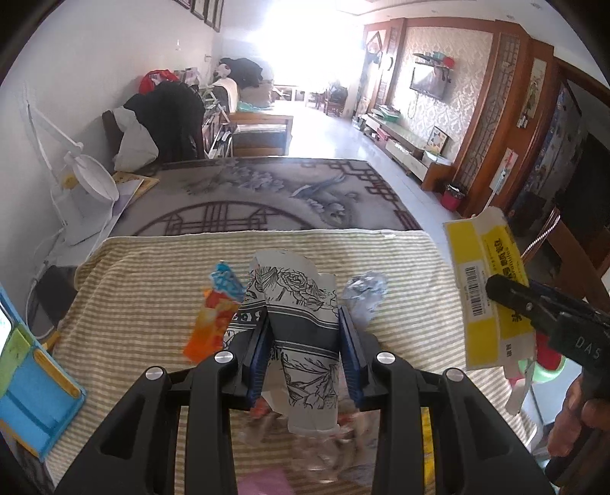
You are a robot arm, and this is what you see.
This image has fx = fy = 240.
(1) Say whether pixel x=149, y=155 is located less than 90 centimeters from the camera that shot this. Write 1 for yes and 0 for no.
Solution: 1
(2) Say whether pixel x=223, y=195 is located less than 40 centimeters from the camera that shot this. Write 1 for yes and 0 for no.
Solution: 0
(3) Say whether pixel x=418, y=316 is located less than 80 centimeters from the camera that shot this. Write 1 for yes and 0 for no.
Solution: 1
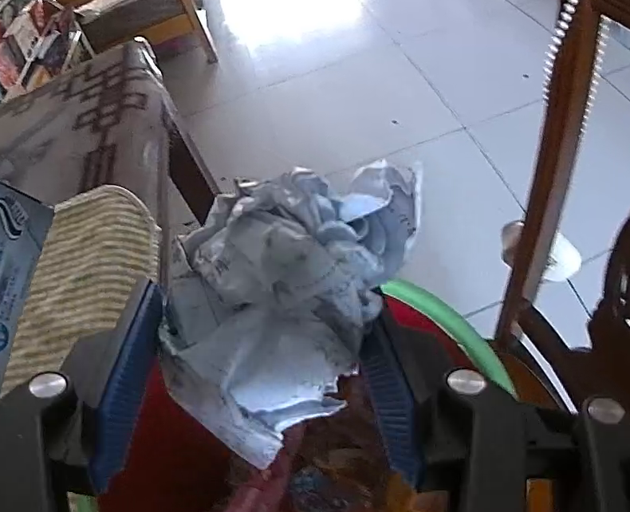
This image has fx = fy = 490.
(4) Say whether pixel x=286, y=73 is located less than 300 centimeters from the camera that shot this. Write 1 for yes and 0 for no.
Solution: 1
(5) Say whether pixel x=529, y=23 is located less than 350 centimeters from the camera that shot this. Write 1 for yes and 0 for no.
Solution: 1
(6) Say whether pixel x=223, y=39 is located less than 300 centimeters from the camera that shot this. Write 1 for yes and 0 for no.
Solution: 1
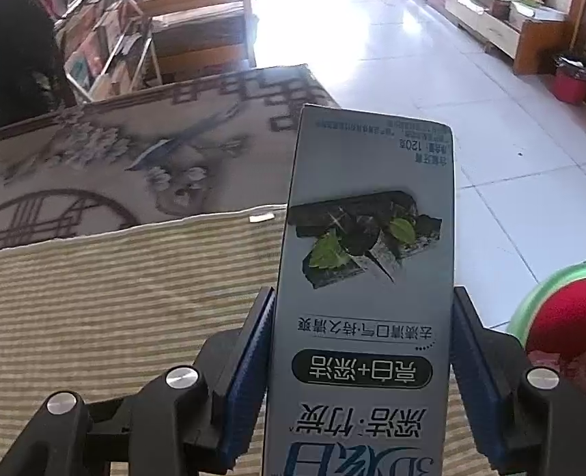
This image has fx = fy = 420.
(7) Say whether pixel x=285, y=123 is located less than 140 centimeters from the camera that shot this. Write 1 for yes and 0 for no.
Solution: 1
(8) Say whether pixel x=110, y=182 is located less than 68 centimeters from the camera that shot this. Write 1 for yes and 0 for no.
Solution: 1
(9) Say whether pixel x=375, y=357 is located less than 16 centimeters from the camera that shot this. Write 1 for yes and 0 for no.
Solution: 1
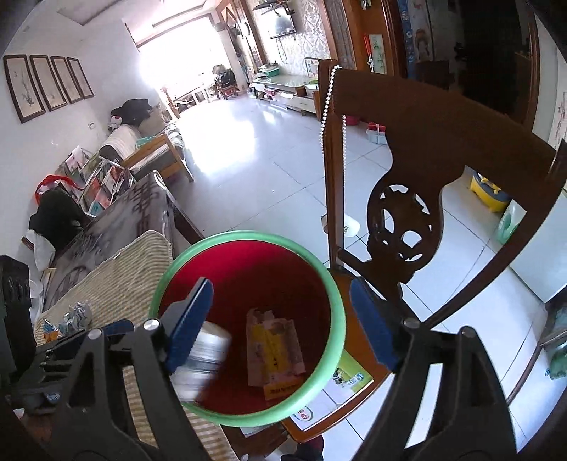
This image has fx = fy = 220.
(10) Say whether pixel x=418, y=287 is located less than 60 centimeters from the camera that shot this. Write 1 for yes and 0 for no.
Solution: 0
(11) Say whether pixel x=428, y=87 is located less than 44 centimeters from the camera that shot this. Write 1 for yes and 0 for no.
Solution: 1
(12) Say whether pixel x=254, y=251 is located less than 70 centimeters from the camera that shot this. Write 1 for yes and 0 for no.
Solution: 1
